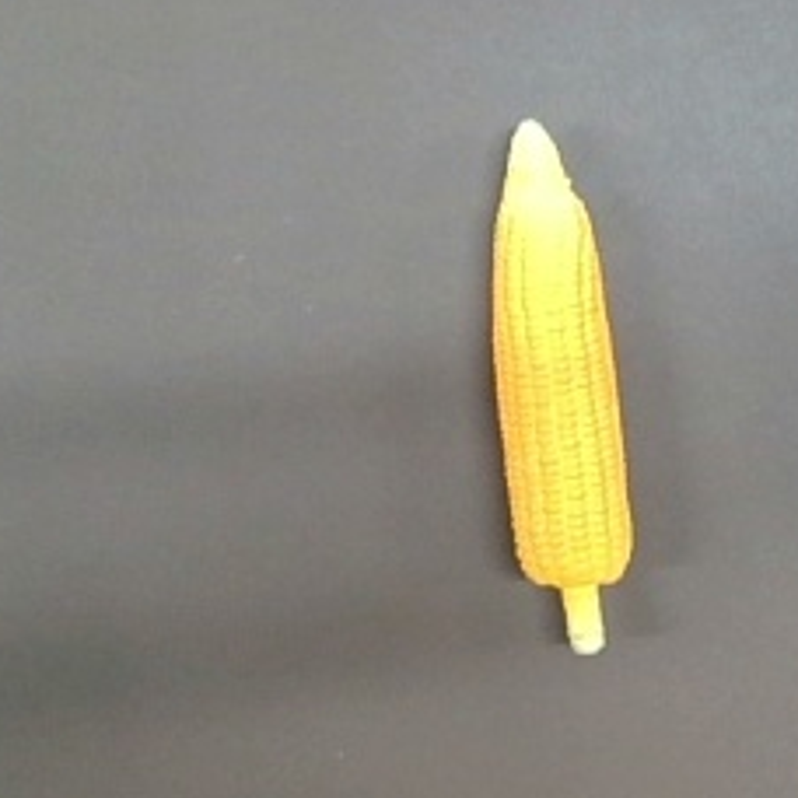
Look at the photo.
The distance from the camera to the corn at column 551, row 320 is 0.517 m.
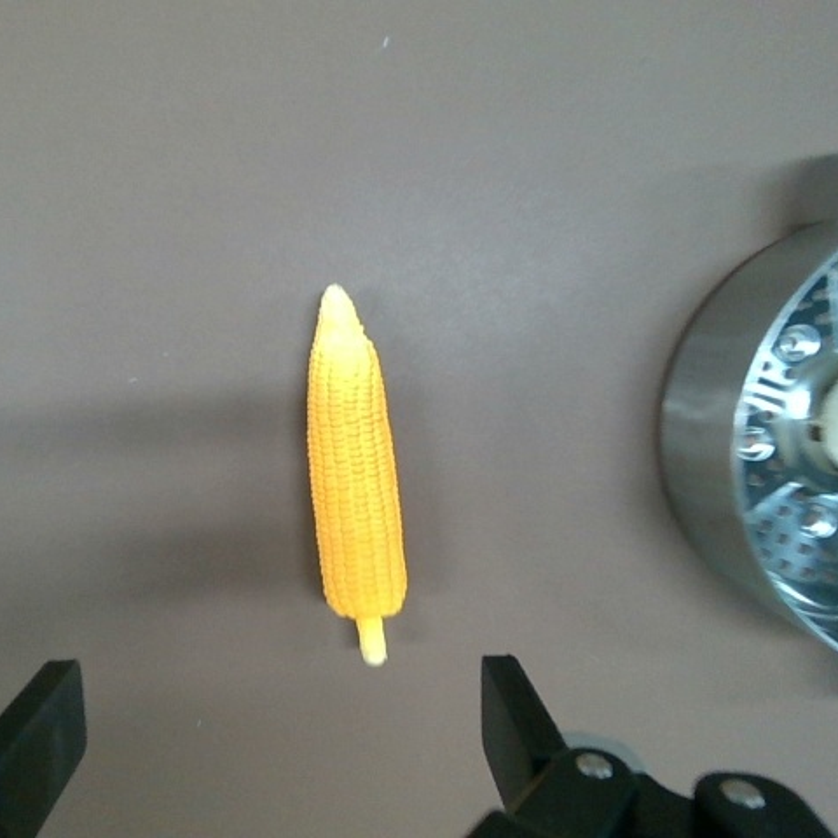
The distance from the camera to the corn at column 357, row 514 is 0.356 m.
